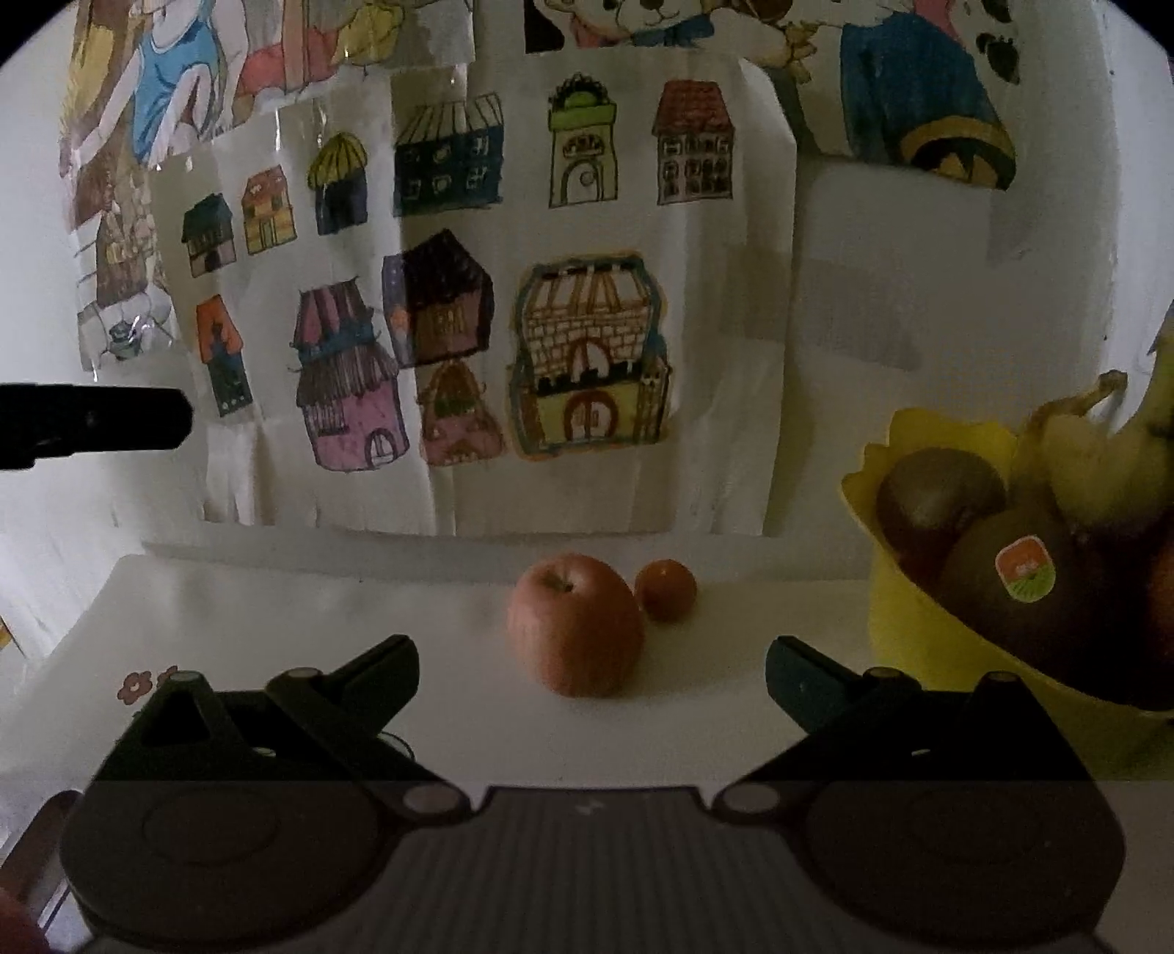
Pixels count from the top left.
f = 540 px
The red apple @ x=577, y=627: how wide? Looks like 0.062 meters.
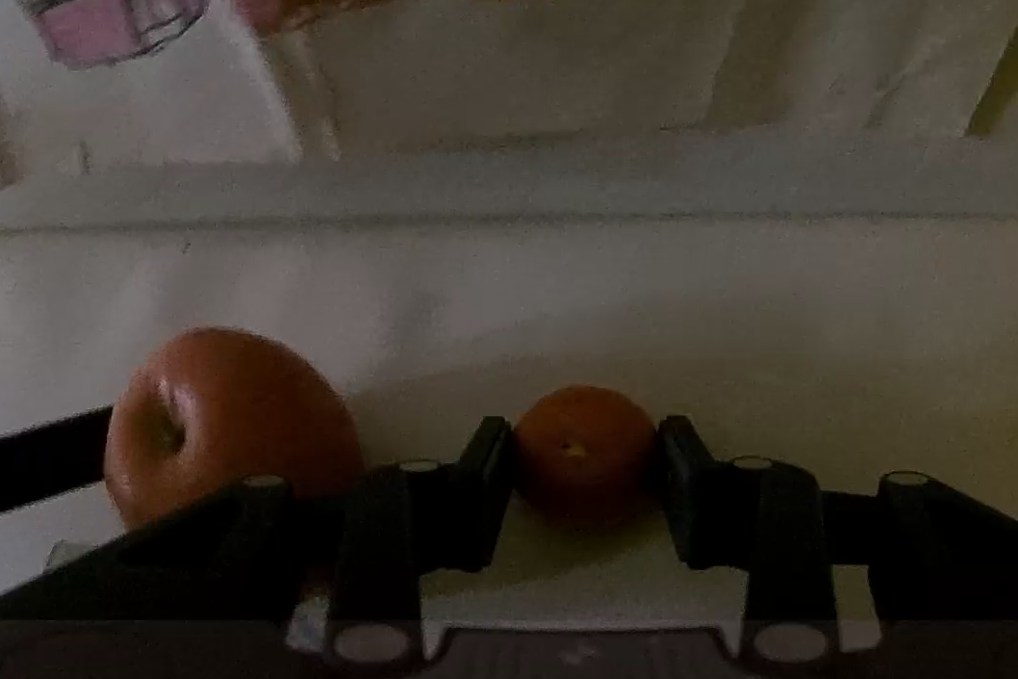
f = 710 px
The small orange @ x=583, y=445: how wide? Looks like 0.027 meters.
